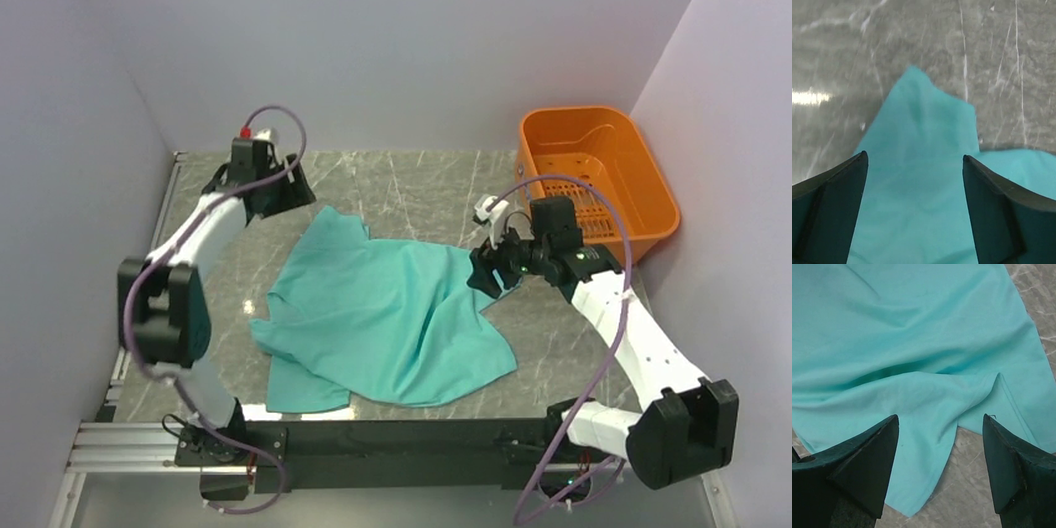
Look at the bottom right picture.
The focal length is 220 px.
The separation between the fingertips and the rumpled hem at (942, 457) measures 18cm.
